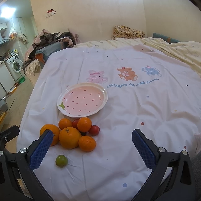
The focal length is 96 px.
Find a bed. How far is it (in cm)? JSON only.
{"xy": [150, 111], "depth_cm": 28.0}
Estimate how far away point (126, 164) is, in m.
0.17
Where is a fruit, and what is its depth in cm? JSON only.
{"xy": [75, 134], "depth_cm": 23.5}
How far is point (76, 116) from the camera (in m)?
0.29
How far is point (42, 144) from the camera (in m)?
0.08
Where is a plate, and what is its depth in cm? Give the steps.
Location: (104, 99)
Edges: (57, 106), (107, 94)
Size in pixels = √((107 − 57)² + (106 − 94)²) = 51 px
True size ≈ 19.5 cm
Distance = focal length × true size / size in pixels = 96 × 19.5 / 51 = 36.7 cm
